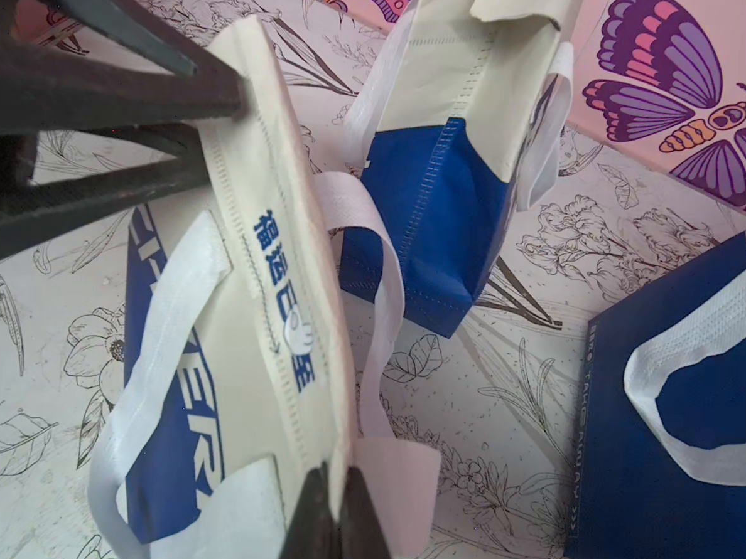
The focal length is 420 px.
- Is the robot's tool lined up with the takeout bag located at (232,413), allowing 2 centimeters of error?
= no
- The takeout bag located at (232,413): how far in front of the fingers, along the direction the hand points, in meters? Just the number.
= 0.036
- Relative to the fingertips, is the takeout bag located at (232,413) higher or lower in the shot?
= higher
